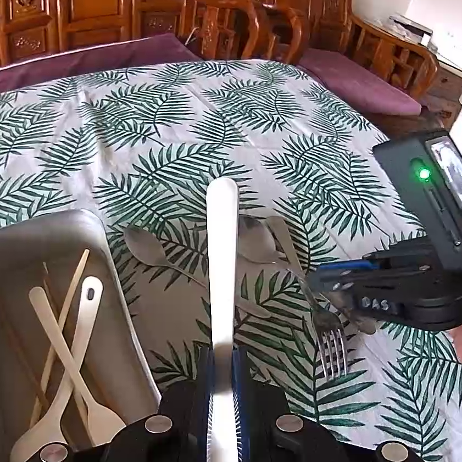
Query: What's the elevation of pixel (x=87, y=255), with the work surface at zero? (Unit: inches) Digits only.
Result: 0.7
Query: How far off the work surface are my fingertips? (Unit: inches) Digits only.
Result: 4.5
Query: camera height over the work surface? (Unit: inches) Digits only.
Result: 9.4
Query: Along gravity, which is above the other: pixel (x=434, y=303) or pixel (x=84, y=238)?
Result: pixel (x=434, y=303)
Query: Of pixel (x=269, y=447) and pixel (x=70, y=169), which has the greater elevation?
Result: pixel (x=269, y=447)
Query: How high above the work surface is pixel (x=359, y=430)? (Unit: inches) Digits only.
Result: 0.0
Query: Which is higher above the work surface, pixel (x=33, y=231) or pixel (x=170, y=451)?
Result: pixel (x=170, y=451)
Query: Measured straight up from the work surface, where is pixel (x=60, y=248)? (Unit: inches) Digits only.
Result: 0.8
